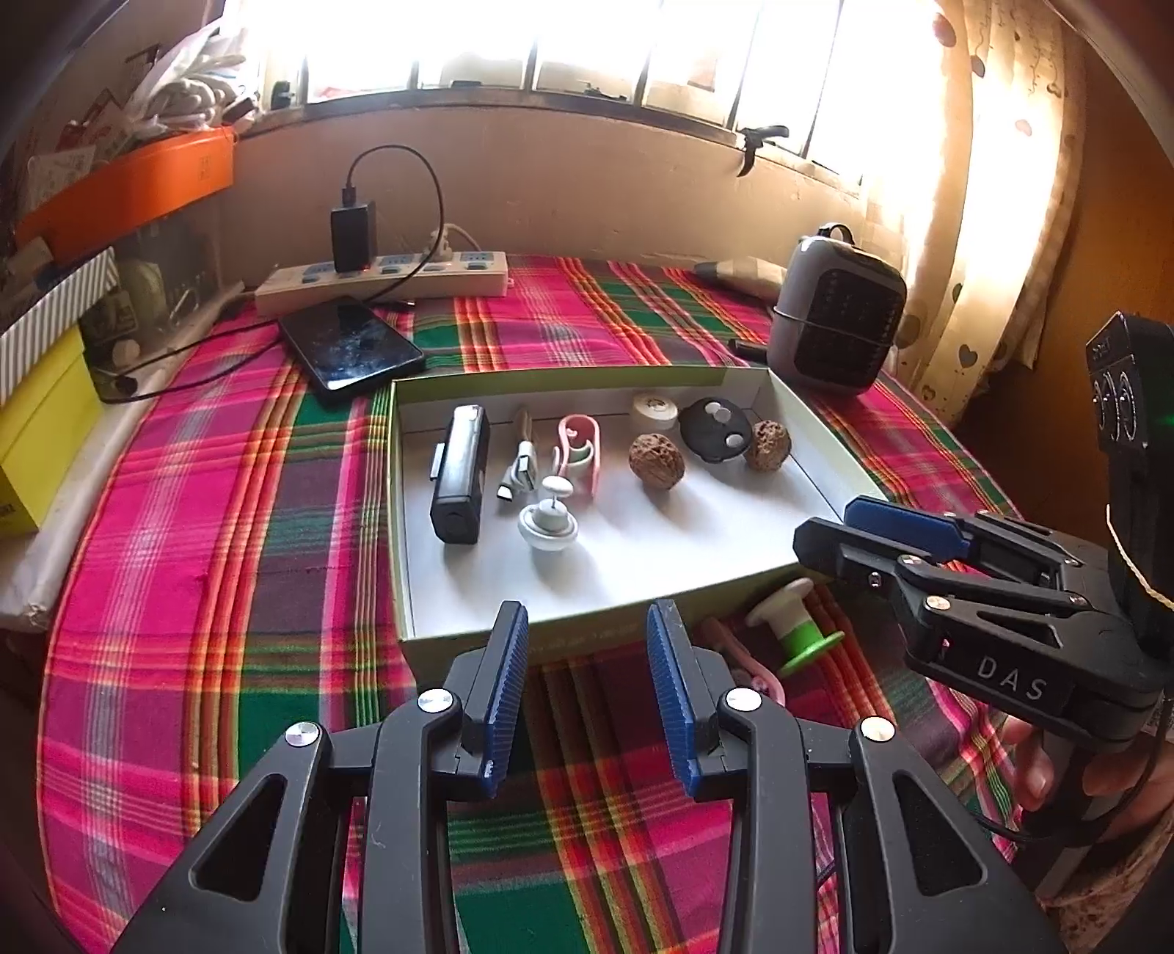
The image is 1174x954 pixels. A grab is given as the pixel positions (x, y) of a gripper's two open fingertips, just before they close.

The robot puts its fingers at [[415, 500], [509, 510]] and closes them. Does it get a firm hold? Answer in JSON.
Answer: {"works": true}

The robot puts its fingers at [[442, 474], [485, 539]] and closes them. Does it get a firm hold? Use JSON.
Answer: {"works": false, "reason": "finger_hits_object"}

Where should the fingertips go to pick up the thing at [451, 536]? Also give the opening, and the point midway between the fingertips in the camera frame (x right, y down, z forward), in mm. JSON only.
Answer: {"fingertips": [[416, 488], [501, 500]], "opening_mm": 42, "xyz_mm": [-60, -2, 204]}

